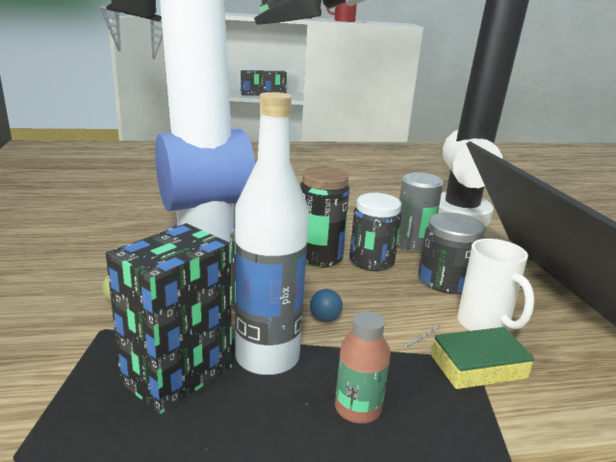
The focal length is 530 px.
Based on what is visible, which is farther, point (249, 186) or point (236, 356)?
point (236, 356)

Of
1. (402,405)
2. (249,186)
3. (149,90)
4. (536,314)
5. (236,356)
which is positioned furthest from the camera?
(149,90)

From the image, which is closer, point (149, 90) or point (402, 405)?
point (402, 405)

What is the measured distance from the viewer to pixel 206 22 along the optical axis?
2.255 ft

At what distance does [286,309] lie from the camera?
0.567 metres

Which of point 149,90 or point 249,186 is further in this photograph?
point 149,90

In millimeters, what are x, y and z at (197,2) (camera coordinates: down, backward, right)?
(-290, -678, -140)

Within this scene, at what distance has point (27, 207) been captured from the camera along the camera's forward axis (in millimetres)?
971

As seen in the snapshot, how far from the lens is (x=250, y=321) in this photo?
0.572m

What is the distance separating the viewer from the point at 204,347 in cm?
55.6

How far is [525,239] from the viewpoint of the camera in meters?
0.863

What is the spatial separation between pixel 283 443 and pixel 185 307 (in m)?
0.160

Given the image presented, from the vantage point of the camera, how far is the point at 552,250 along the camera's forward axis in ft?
2.549

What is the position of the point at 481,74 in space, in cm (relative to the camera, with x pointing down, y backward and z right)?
(-26.4, -90.4, 29.4)

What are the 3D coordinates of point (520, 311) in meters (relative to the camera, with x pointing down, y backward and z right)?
(0.112, -0.748, 0.297)

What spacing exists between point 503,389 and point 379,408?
6.16 inches

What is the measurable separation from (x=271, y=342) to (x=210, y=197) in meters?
0.255

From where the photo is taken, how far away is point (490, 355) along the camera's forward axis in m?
0.601

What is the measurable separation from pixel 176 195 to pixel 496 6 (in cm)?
59.0

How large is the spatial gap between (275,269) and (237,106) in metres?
1.799

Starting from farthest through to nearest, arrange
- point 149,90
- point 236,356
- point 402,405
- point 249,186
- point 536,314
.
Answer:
point 149,90, point 536,314, point 236,356, point 402,405, point 249,186

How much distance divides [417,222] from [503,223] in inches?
6.60

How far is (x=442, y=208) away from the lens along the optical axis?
999 millimetres
